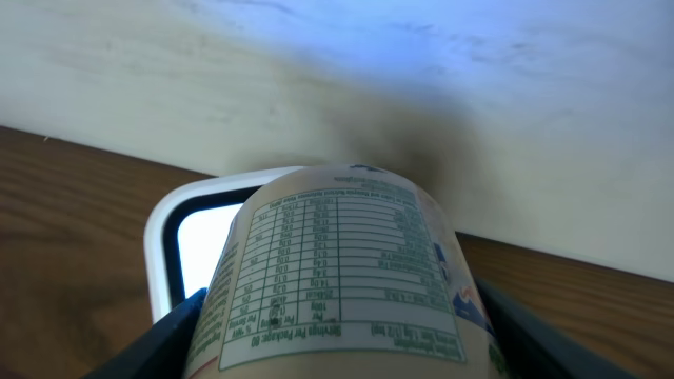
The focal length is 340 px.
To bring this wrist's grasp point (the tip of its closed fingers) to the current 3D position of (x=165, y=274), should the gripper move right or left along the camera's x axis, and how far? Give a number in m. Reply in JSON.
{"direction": "left", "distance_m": 0.059}

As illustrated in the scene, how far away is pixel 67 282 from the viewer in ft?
0.646

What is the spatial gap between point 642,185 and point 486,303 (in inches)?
5.56

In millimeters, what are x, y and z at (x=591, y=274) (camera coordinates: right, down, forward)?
(188, 63, 248)

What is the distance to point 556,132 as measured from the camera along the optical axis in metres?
0.140

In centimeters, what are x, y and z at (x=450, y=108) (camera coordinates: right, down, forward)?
(4.8, -3.3, 14.2)

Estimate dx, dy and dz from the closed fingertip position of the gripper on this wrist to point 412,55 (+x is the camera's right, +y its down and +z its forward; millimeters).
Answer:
(29, -84, 30)

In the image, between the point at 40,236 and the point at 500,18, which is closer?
the point at 500,18

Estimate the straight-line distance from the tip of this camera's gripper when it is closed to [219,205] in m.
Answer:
0.069

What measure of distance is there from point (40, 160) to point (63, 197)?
36mm

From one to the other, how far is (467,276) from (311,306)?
0.131 ft

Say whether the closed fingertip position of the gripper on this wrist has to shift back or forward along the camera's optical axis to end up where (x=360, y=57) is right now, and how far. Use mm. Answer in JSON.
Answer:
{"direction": "forward", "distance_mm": 35}

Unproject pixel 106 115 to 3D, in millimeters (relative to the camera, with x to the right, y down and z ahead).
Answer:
(-133, -43, 198)

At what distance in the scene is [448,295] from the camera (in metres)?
0.068

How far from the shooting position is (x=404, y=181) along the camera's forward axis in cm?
9.8

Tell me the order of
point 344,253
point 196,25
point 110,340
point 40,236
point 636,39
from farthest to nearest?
1. point 40,236
2. point 110,340
3. point 196,25
4. point 636,39
5. point 344,253

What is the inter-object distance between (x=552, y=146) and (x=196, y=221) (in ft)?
0.500

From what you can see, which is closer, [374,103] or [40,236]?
[374,103]

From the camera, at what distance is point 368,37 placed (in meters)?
0.123

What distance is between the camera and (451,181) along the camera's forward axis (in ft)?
0.591

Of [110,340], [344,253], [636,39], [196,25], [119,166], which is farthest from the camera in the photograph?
[119,166]

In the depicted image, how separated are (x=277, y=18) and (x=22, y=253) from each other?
208 millimetres

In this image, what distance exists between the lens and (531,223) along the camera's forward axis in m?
0.201

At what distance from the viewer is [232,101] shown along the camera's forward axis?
0.543 feet

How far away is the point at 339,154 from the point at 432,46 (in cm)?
7.5

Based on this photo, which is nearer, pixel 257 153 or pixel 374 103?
pixel 374 103

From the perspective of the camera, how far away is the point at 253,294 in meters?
0.067
